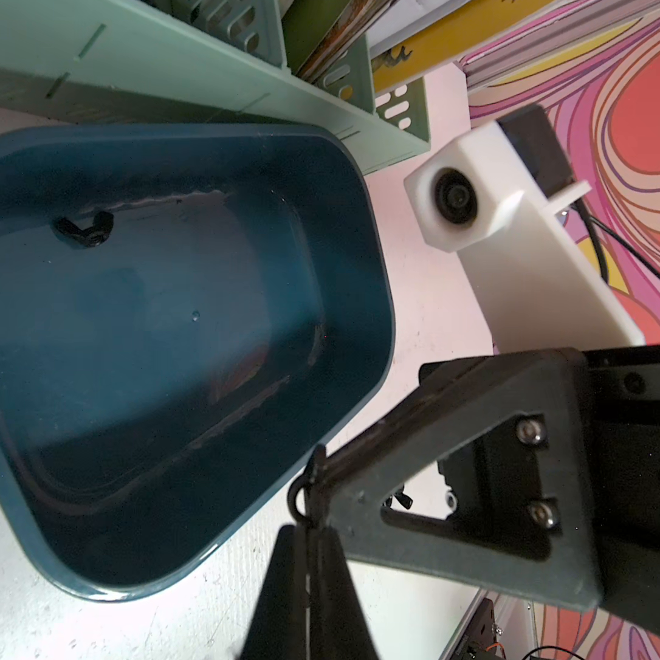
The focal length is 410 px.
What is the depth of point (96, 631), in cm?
19.5
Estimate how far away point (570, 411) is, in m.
0.120
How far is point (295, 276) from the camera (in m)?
0.310
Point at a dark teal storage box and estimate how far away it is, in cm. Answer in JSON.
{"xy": [155, 365], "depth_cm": 22.2}
